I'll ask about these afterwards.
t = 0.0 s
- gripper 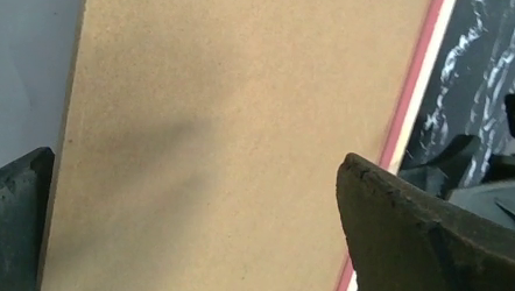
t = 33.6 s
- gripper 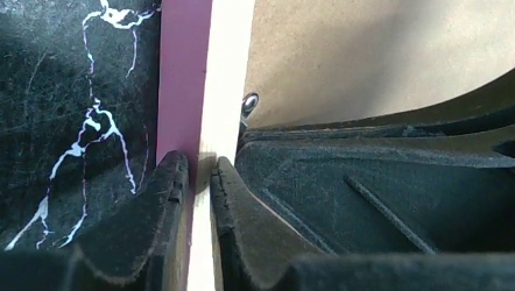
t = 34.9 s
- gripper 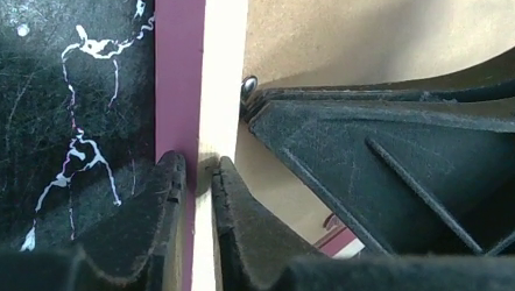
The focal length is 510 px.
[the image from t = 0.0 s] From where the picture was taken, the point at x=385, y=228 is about 117 mm away.
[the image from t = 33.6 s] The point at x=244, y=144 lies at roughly 162 mm from the camera.
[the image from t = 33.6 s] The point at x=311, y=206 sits 161 mm from the camera.
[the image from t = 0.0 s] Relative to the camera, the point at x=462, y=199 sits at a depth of 348 mm.
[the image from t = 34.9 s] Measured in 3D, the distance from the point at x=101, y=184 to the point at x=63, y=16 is 54 mm.
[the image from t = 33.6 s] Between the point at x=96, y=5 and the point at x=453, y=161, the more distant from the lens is the point at x=453, y=161.
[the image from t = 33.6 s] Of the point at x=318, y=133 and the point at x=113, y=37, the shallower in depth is the point at x=113, y=37.
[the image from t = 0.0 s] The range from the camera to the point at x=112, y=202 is 146 mm.
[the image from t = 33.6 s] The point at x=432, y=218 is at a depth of 159 mm.
